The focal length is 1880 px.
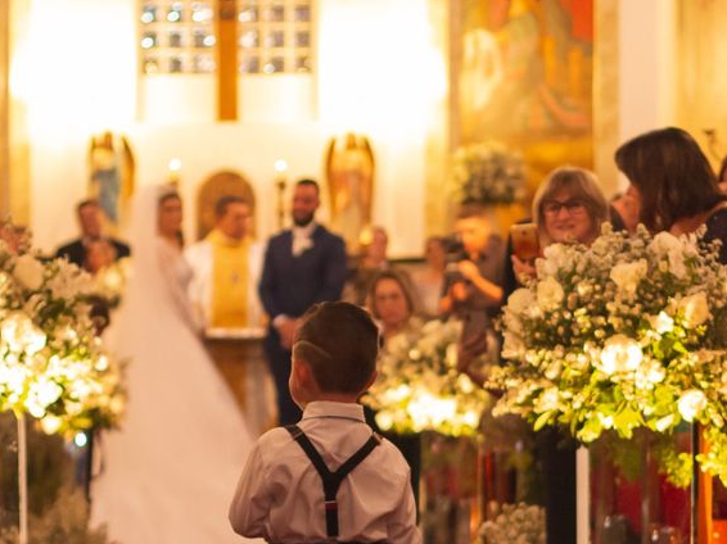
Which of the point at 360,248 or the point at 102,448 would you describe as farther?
the point at 360,248

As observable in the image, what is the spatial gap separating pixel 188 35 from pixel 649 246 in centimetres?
1871

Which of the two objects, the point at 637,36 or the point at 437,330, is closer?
the point at 437,330

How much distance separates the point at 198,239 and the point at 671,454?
16914mm

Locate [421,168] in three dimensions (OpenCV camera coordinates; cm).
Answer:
(68, -120, 2180)

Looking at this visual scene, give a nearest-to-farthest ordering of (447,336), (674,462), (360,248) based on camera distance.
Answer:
1. (674,462)
2. (447,336)
3. (360,248)

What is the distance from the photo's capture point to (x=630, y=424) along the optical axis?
544cm

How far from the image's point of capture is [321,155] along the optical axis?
74.1 feet

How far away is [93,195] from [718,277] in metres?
16.9

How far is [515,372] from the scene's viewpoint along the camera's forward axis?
18.2 ft

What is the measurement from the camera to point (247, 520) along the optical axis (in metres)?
4.17

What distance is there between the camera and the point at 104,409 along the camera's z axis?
8.89 metres

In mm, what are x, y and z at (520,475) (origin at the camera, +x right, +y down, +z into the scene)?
(640, 828, 7629)

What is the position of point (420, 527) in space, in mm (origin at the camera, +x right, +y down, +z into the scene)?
(246, 1103, 8074)

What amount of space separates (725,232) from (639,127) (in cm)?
894

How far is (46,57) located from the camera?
74.6 feet

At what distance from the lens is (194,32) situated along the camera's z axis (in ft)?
78.1

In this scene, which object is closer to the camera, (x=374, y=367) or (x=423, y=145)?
(x=374, y=367)

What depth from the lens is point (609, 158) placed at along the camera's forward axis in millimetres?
16601

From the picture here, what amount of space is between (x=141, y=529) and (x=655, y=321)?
4.29m

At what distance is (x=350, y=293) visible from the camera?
48.5ft

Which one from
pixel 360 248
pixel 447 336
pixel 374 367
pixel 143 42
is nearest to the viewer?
pixel 374 367

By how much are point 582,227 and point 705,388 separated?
1.48 metres
